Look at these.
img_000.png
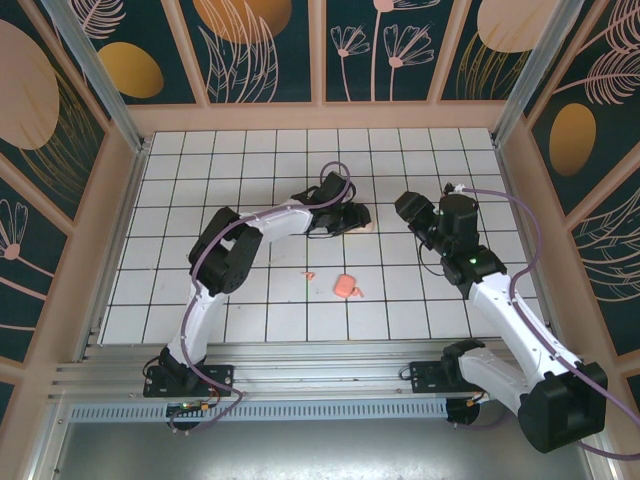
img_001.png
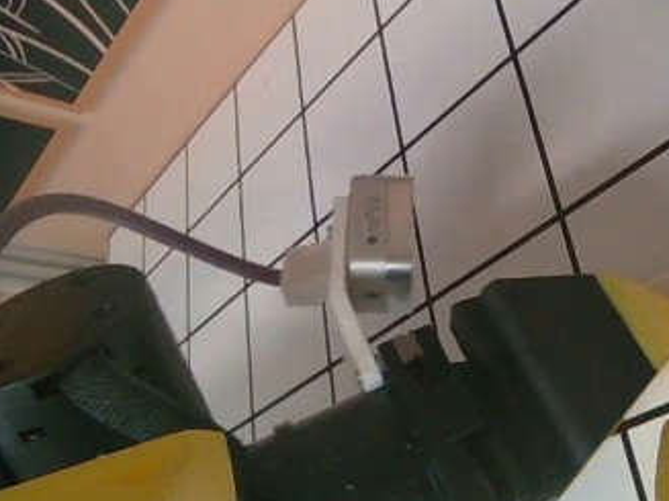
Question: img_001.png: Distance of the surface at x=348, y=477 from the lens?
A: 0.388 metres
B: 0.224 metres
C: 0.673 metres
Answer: B

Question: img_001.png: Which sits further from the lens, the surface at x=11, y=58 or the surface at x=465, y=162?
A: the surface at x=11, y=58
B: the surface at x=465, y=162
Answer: A

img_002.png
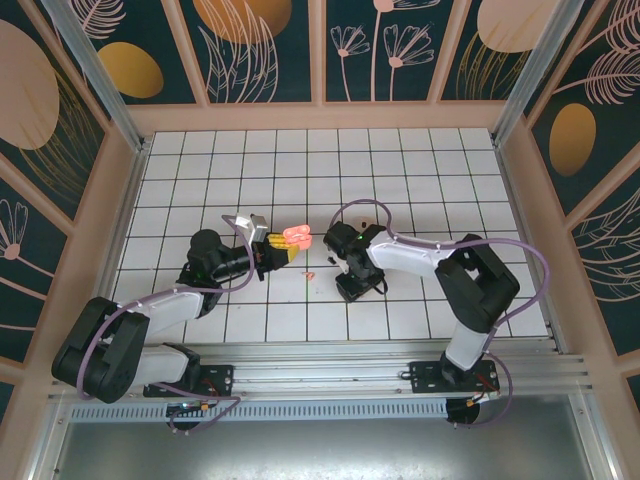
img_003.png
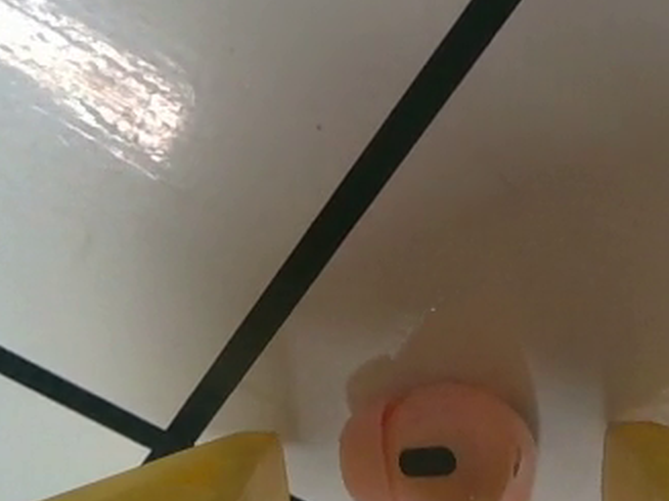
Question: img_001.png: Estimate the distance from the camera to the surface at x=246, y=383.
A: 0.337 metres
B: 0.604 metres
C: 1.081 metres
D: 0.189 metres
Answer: B

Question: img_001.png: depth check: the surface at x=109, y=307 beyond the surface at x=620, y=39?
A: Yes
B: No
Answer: B

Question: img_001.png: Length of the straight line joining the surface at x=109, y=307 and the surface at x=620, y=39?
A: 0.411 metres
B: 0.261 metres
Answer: B

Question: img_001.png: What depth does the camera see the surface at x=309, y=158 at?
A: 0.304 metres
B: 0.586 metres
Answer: B

